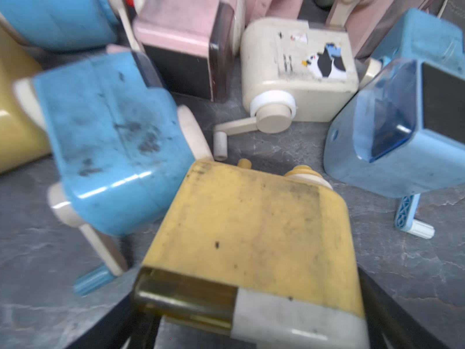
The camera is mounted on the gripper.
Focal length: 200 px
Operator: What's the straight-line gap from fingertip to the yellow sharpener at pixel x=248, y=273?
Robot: 3.6 centimeters, roughly.
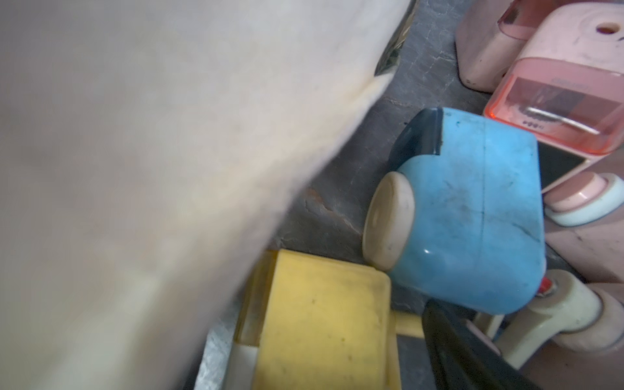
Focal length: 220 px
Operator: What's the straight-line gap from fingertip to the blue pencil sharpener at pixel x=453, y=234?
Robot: 6.6 centimeters, roughly.
